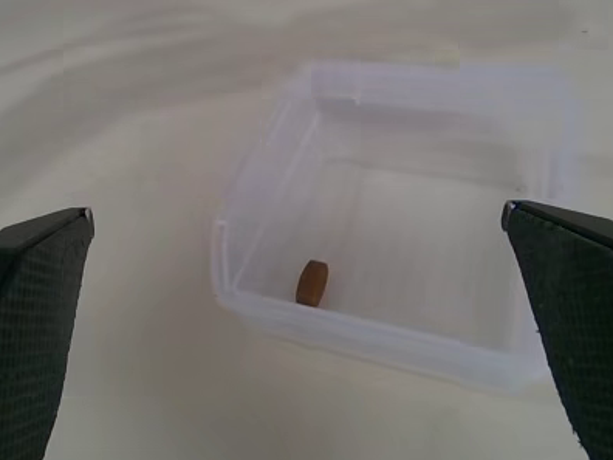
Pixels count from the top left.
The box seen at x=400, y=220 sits 9 inches from the camera.
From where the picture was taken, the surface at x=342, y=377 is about 8 inches away.
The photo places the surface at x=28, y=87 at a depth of 13 inches.
